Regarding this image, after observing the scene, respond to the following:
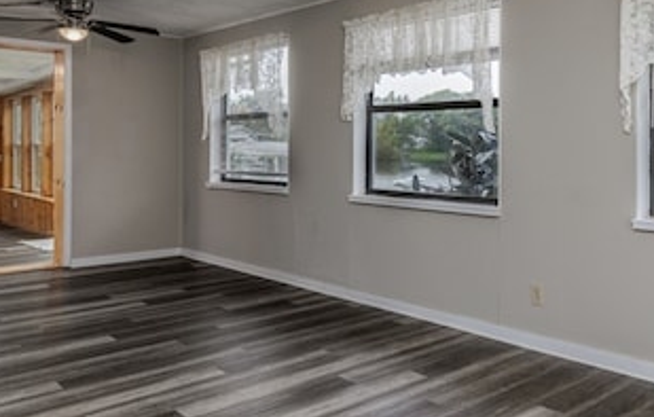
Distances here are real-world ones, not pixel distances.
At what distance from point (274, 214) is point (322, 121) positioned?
1.12 metres

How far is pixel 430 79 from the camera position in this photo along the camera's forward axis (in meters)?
4.73

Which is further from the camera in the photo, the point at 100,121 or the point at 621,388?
the point at 100,121

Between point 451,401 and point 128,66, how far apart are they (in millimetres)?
5337

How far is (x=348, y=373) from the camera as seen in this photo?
3.69 meters

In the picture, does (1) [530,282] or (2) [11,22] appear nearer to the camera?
(1) [530,282]

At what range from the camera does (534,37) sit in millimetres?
3845

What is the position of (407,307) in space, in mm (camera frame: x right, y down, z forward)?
(603, 720, 4865)

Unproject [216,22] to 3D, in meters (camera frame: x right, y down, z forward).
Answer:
(-1.03, -1.81, 6.57)

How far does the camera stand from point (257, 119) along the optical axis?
6684 mm

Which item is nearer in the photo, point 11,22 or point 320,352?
point 320,352

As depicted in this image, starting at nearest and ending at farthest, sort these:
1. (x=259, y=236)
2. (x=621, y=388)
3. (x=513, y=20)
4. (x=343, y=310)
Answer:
(x=621, y=388) → (x=513, y=20) → (x=343, y=310) → (x=259, y=236)

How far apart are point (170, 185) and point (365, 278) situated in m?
3.16

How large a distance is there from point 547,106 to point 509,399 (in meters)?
1.69

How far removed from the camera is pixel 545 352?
3881 millimetres

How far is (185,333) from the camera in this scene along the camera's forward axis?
15.1 ft

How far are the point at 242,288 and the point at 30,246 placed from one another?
13.7ft

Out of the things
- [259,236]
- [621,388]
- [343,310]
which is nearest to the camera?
[621,388]

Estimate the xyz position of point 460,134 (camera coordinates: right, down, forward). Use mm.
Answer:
(940, -519, 4546)

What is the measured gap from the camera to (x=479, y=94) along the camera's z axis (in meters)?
4.18

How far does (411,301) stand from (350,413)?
1.78 meters

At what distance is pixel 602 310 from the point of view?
141 inches

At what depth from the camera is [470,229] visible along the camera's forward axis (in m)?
4.36
